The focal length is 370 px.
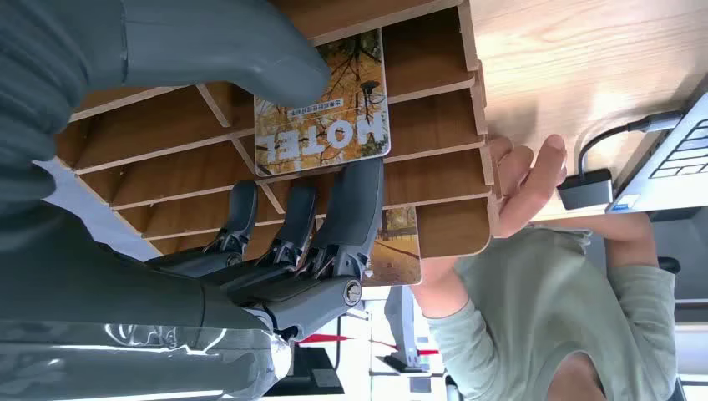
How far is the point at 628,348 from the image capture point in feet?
1.83

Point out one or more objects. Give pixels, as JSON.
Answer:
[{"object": "card", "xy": [323, 105]}]
